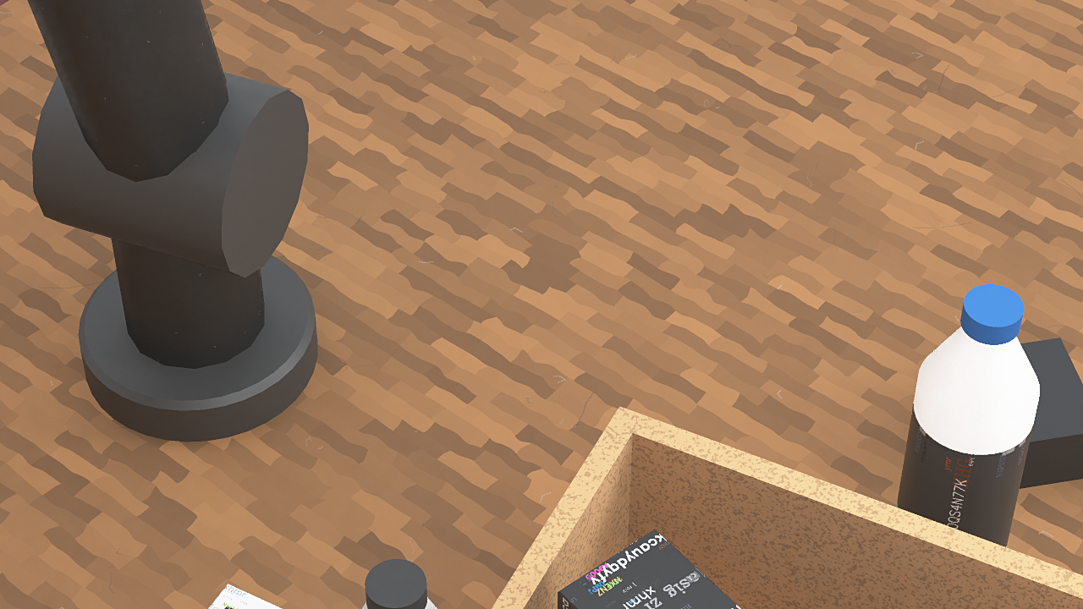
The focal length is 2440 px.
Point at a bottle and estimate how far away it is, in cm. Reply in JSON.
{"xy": [972, 421], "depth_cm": 123.8}
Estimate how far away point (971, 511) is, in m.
1.285
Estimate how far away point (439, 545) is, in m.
1.357
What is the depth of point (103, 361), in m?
1.407
